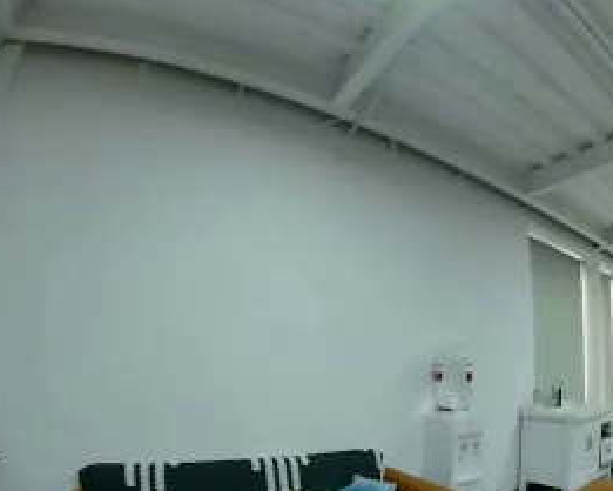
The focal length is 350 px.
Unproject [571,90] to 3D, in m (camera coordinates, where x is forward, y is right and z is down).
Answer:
(1.948, 1.661, -1.122)

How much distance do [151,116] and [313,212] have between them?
41.63 inches

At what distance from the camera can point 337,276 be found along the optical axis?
6.900 feet

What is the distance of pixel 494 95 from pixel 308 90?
120.7 cm

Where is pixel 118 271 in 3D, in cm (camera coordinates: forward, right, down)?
(165.6, -89.9, 9.3)

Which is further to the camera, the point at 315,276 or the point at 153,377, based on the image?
the point at 315,276

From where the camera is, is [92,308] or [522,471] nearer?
[92,308]

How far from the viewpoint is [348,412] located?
1.861 meters

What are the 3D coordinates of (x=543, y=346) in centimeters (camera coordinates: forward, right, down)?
(288.8, 231.8, 90.6)

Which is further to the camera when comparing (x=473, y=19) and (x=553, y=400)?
(x=553, y=400)

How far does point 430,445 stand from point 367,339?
824mm

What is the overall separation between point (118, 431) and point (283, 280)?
1.116 metres

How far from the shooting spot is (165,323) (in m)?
1.662

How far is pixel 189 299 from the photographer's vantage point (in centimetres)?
174.2

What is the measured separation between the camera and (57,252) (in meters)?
1.569

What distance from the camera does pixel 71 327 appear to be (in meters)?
1.491

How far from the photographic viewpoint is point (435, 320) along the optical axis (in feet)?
7.563

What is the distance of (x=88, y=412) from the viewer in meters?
1.393

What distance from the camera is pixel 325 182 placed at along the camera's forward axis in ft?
7.437

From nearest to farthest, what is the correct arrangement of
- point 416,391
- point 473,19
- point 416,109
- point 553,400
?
point 473,19, point 416,391, point 416,109, point 553,400

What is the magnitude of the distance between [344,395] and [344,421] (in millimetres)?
152

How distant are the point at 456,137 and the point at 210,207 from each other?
1.893 meters

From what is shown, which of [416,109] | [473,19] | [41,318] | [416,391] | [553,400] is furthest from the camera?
[553,400]
